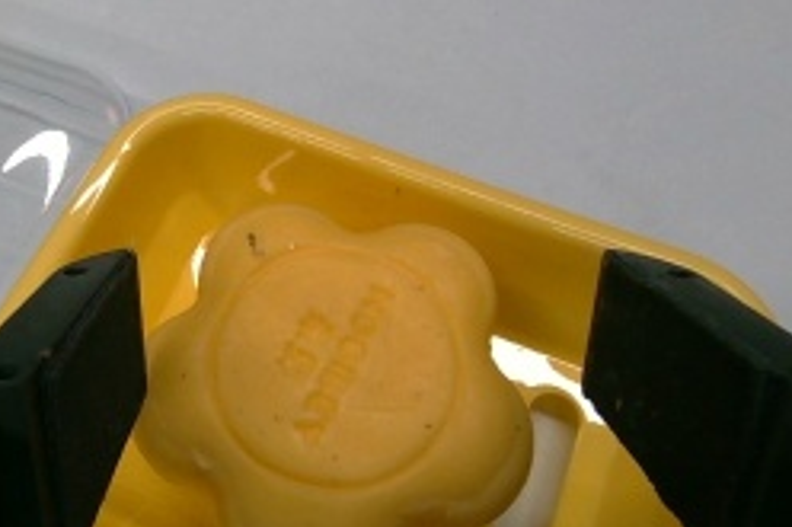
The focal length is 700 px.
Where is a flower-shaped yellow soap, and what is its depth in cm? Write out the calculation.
Position in the image: (336, 407)
Edge pixels: (168, 471), (493, 300)
Size in pixels = sqrt((493 - 168)^2 + (471 - 300)^2) = 367 px
Real size: about 5.8 cm
Distance = focal length * real size / size in pixels = 700 * 5.8 / 367 = 11.1 cm
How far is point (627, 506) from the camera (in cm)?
12.8
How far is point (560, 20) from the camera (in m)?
0.192
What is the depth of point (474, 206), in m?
0.128
